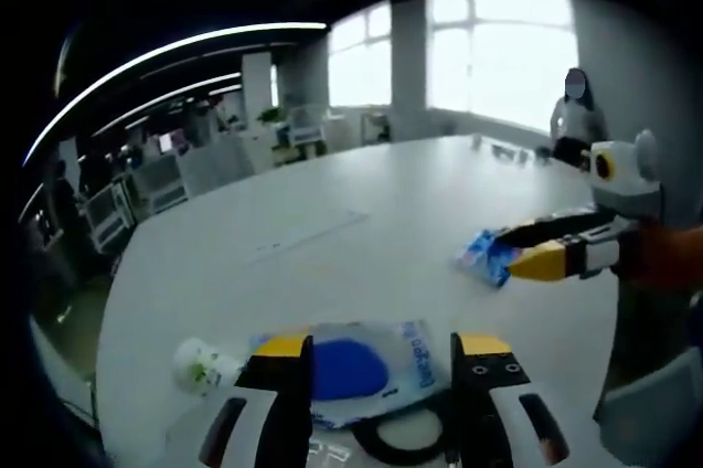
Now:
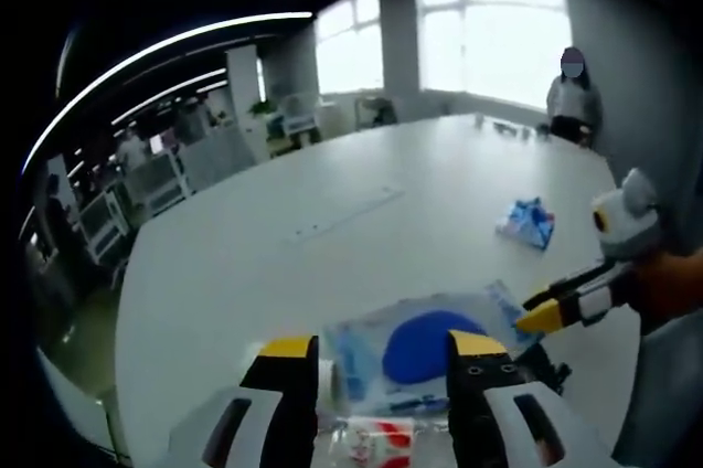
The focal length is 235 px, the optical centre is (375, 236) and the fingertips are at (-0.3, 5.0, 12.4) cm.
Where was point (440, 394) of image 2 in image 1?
[334, 417]
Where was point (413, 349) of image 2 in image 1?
[326, 369]
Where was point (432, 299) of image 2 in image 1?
[348, 327]
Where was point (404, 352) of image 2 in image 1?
[319, 371]
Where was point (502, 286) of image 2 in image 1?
[423, 325]
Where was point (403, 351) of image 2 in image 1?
[318, 370]
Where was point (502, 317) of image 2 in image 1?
[412, 356]
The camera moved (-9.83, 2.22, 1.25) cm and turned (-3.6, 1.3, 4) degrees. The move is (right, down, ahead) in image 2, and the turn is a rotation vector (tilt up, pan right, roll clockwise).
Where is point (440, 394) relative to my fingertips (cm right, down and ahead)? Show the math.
In image 1: (334, 417)
Lens distortion: too large to triangulate
Depth by eye ≈ 17.8 cm
Right of the camera ≈ 6.1 cm
Down from the camera ≈ 14.8 cm
From the fingertips = (right, down, depth) - fingertips = (6.1, 14.8, 17.8) - (-0.3, 5.0, 12.4) = (6.4, 9.8, 5.4) cm
Between the fingers? no
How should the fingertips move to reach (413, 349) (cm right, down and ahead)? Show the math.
In image 1: (326, 369)
Lens distortion: too large to triangulate
Depth by eye ≈ 21.9 cm
Right of the camera ≈ 3.8 cm
Down from the camera ≈ 11.5 cm
From the fingertips = (right, down, depth) - fingertips = (3.8, 11.5, 21.9) - (-0.3, 5.0, 12.4) = (4.1, 6.5, 9.5) cm
Between the fingers? no
